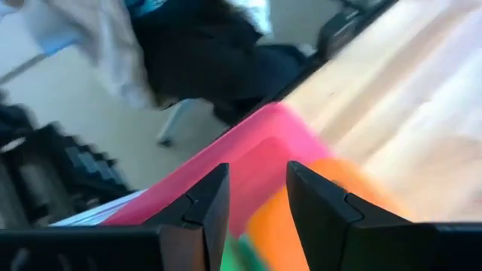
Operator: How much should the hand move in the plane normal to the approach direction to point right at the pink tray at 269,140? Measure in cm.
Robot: Right by 3.0 centimetres, down by 7.0 centimetres.
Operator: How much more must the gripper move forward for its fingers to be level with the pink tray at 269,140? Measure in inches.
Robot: About 8.4 inches.
